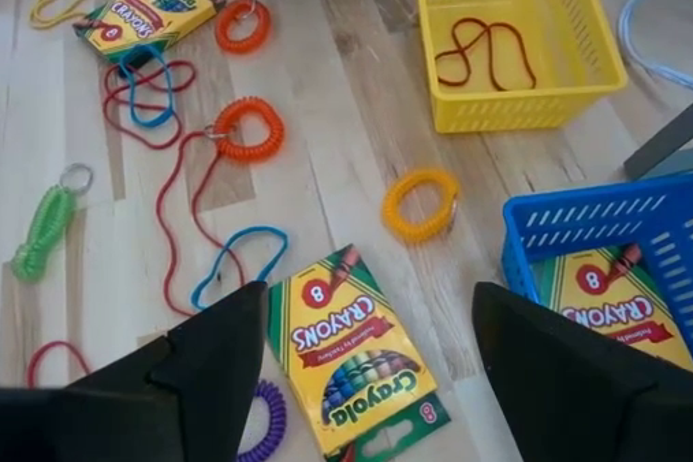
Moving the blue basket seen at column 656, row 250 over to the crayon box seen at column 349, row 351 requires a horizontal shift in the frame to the left.
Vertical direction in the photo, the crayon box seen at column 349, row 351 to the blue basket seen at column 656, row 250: up.
